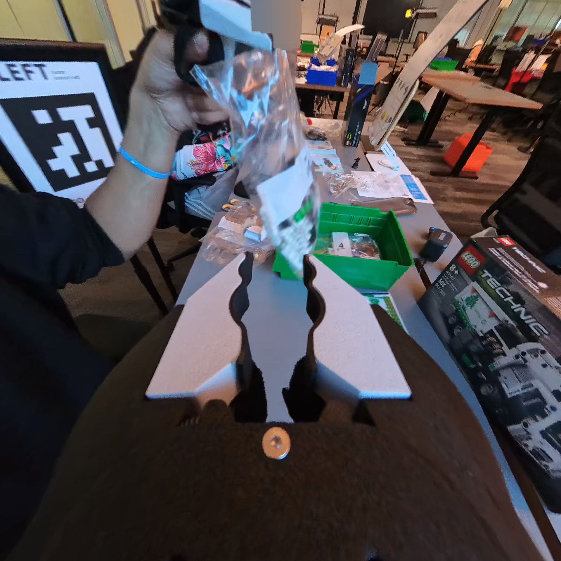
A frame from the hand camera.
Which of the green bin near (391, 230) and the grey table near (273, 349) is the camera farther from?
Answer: green bin
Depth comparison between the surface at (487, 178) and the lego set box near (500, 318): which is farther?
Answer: surface at (487, 178)
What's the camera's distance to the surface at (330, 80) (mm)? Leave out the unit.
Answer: 2210
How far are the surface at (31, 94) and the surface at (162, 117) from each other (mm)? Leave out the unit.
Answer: 309
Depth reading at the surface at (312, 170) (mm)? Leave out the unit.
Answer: 196
